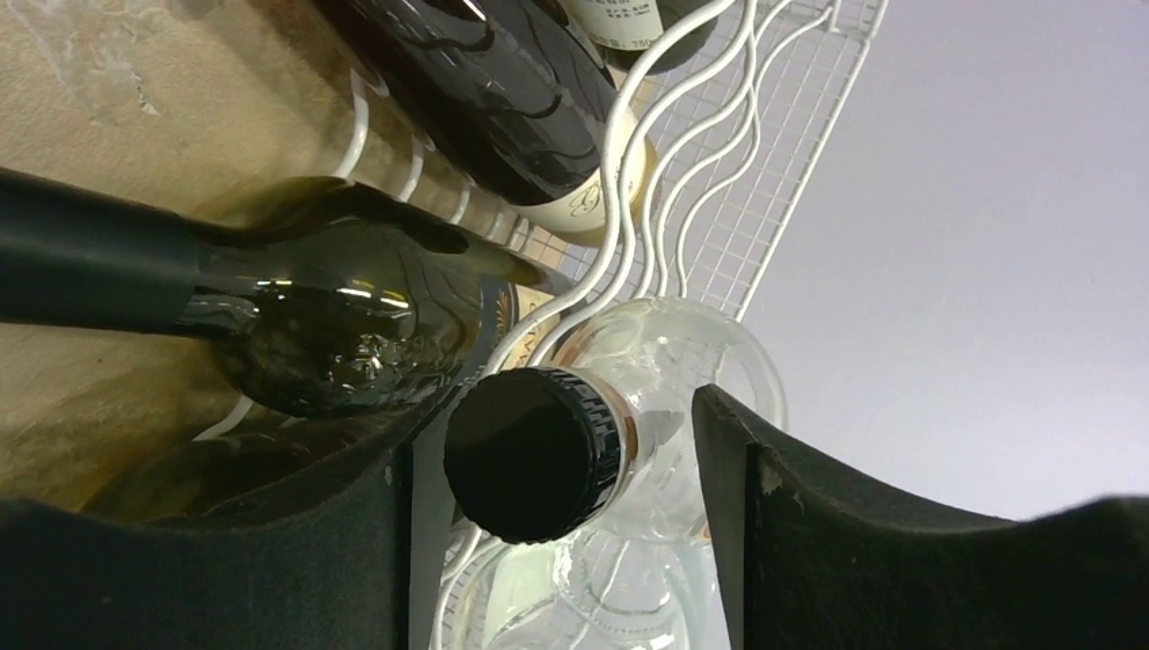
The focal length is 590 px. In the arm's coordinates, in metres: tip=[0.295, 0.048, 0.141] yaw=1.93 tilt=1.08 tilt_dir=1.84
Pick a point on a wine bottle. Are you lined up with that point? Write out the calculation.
Wine bottle: pixel (352, 301)
Where the gripper would land if it went straight down: (379, 300)
Offset right in the picture ≈ -0.006 m
Offset up in the picture ≈ 0.004 m
Picture right, in the arm's axes = (cos(yaw), sin(yaw)) = (cos(1.93), sin(1.93)) = (-0.352, 0.936)
Picture up, in the arm's axes = (-sin(yaw), cos(yaw)) = (-0.936, -0.352)
Move = offset right × picture right + offset up × picture up = -0.006 × (-0.352, 0.936) + 0.004 × (-0.936, -0.352) = (-0.002, -0.007) m
New position = tip + move = (0.295, 0.048) + (-0.002, -0.007) = (0.293, 0.041) m
Length of the move = √((-0.002)² + (-0.007)²) = 0.007 m
Lined up (within 0.02 m)? 0.007 < 0.02, so yes
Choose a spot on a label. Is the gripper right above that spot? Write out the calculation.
Label: pixel (615, 30)
Where the gripper would land if it went straight down: (379, 300)
Offset right in the picture ≈ 0.168 m
Offset up in the picture ≈ -0.004 m
Picture right, in the arm's axes = (cos(yaw), sin(yaw)) = (cos(1.93), sin(1.93)) = (-0.352, 0.936)
Picture up, in the arm's axes = (-sin(yaw), cos(yaw)) = (-0.936, -0.352)
Move = offset right × picture right + offset up × picture up = 0.168 × (-0.352, 0.936) + (-0.004) × (-0.936, -0.352) = (-0.055, 0.159) m
New position = tip + move = (0.295, 0.048) + (-0.055, 0.159) = (0.240, 0.207) m
Length of the move = √((-0.055)² + 0.159²) = 0.168 m
Lined up (within 0.02 m)? 0.168 ≥ 0.02, so no
